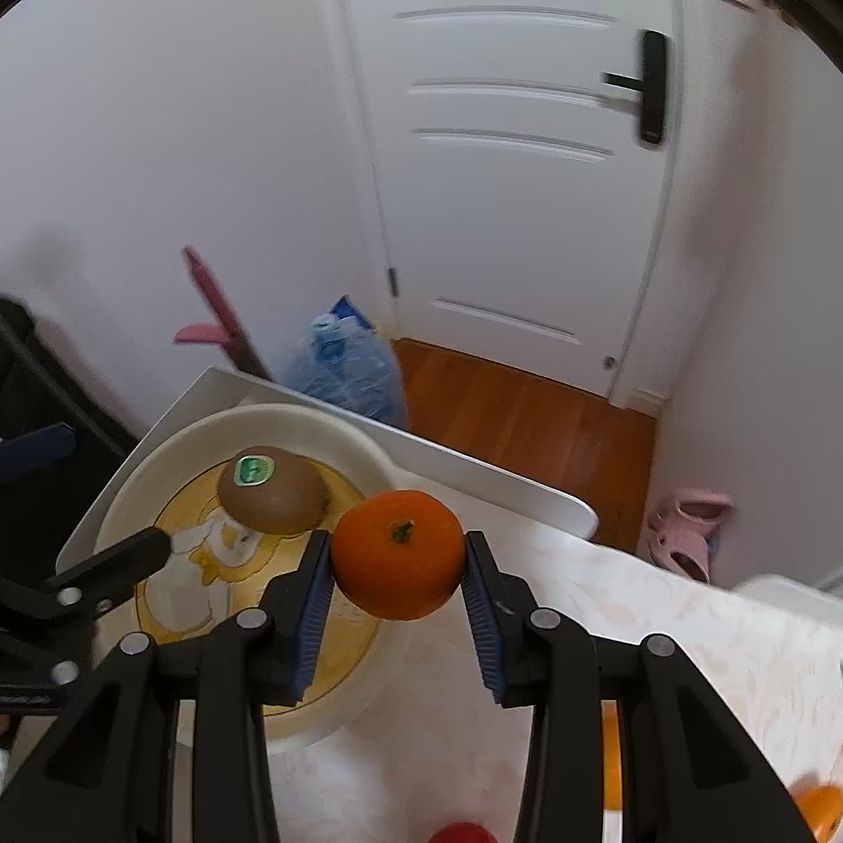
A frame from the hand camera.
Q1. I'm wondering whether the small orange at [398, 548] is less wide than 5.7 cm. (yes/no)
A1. yes

